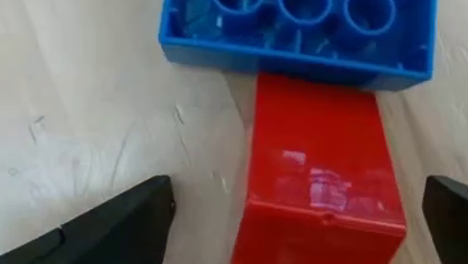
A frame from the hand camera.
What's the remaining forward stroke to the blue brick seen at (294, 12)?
0.7 centimeters.

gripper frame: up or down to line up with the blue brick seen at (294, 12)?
Up.

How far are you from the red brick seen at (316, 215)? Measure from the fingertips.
3.3 centimeters.

